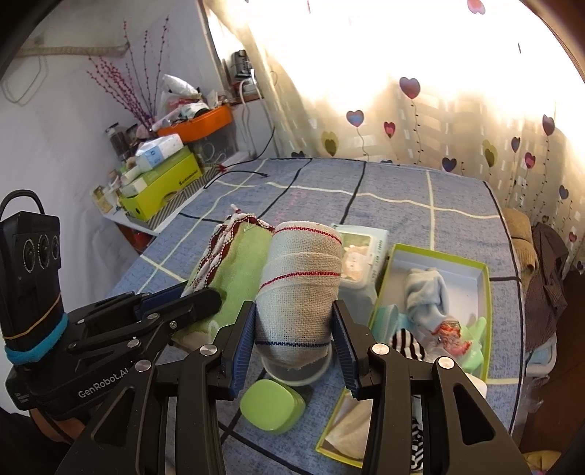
> What's the distance between the orange tray at (205, 124) and the green lidded container at (272, 406) in mm? Just the number.
778
> What's the distance from my viewpoint to the pale blue sock at (426, 292) in mm? Just the number.
214
> Tell me the distance from the viewpoint to the rolled cream cloth at (300, 278). I need it in mm. Just the number.
110
> Compute the depth of the orange tray at (205, 124) in camera coordinates. I need it in mm. Just the number.
634
> Estimate the distance that separates the rolled cream cloth at (300, 278) and the spot at (274, 182). I need it in mm. Just the number.
486
> checking depth order, the spot at (350, 246) or the striped sock at (408, 345) nearer the camera?
striped sock at (408, 345)
